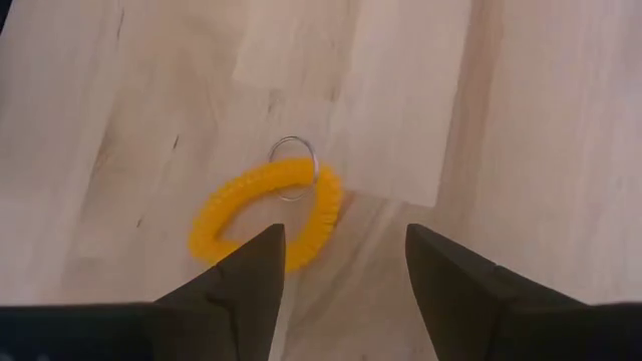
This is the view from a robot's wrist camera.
the orange spring keychain @ column 263, row 212 camera depth (centimetres): 13.0
left or right the orange spring keychain @ column 263, row 212: left
